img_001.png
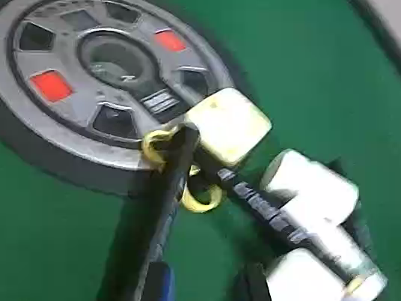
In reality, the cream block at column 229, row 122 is 4.7 cm wide.
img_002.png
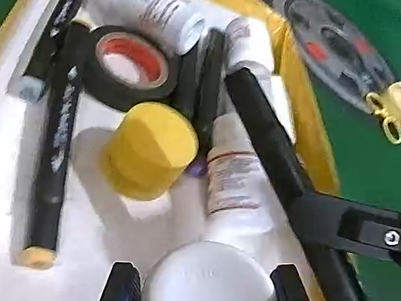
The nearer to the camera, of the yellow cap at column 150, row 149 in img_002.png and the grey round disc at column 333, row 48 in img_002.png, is the yellow cap.
